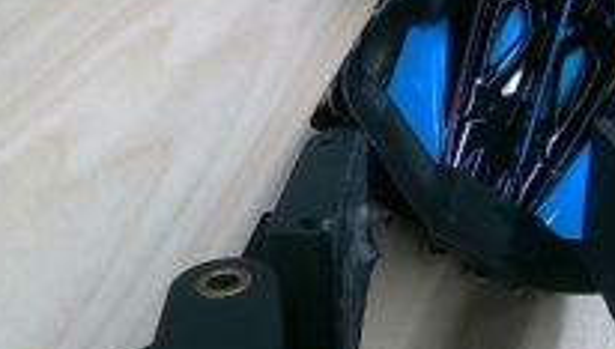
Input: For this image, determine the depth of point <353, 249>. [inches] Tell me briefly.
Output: Point <353, 249> has a depth from the camera of 3.3 in.
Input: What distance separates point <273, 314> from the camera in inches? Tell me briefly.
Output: Seen from the camera, point <273, 314> lies at a depth of 2.6 in.
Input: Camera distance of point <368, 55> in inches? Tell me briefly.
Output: The range from the camera to point <368, 55> is 3.9 in.
